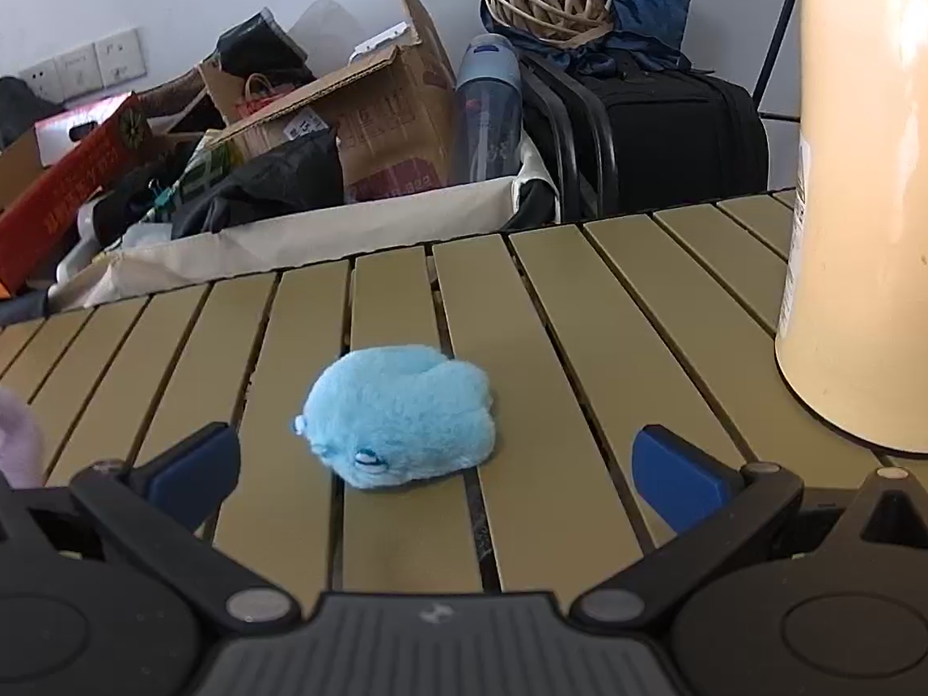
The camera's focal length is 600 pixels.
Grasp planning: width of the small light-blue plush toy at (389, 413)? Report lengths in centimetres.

9.0 centimetres, roughly.

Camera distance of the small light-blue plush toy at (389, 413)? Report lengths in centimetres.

The small light-blue plush toy at (389, 413) sits about 24.3 centimetres away.

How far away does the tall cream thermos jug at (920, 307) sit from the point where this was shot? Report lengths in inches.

Maybe 6.9 inches.

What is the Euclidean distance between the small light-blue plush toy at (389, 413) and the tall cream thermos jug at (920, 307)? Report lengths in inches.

The distance is about 8.6 inches.

